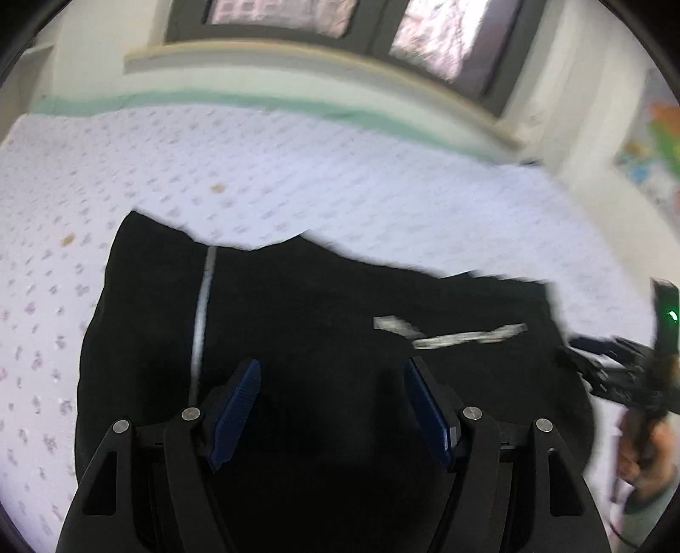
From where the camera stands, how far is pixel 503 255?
1.302ft

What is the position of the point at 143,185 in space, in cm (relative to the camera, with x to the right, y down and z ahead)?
(-24.1, -13.3, 24.6)

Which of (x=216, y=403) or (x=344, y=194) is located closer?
(x=216, y=403)

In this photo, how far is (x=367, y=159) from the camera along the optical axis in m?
0.444

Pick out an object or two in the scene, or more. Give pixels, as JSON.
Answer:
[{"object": "black garment", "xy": [322, 340]}]

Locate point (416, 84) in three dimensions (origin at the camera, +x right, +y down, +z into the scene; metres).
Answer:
(0.242, -0.603, 0.557)

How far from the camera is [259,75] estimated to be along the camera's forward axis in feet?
1.568

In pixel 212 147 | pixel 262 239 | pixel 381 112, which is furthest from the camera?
pixel 381 112

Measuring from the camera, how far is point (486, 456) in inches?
2.28

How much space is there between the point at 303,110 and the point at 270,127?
129 mm

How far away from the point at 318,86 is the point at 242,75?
0.204 m

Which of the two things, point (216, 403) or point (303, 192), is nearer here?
point (216, 403)

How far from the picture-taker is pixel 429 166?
0.509m

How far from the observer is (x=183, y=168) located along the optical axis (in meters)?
0.284

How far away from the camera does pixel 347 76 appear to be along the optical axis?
0.527 metres

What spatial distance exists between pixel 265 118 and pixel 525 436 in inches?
22.94

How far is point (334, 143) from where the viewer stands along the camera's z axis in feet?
1.462

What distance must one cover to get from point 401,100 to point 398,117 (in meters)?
0.063
